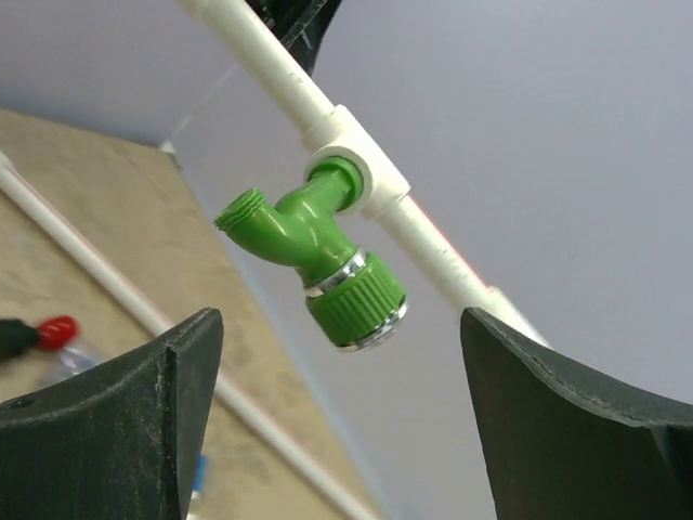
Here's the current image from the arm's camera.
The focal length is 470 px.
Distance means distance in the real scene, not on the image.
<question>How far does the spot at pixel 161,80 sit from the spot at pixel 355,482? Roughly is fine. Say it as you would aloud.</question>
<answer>seventy-two centimetres</answer>
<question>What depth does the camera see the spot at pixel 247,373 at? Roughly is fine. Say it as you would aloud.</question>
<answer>sixty-eight centimetres</answer>
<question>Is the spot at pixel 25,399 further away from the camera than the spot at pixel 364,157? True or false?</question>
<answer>false</answer>
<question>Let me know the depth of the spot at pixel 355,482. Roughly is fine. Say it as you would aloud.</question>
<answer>seventy-one centimetres</answer>
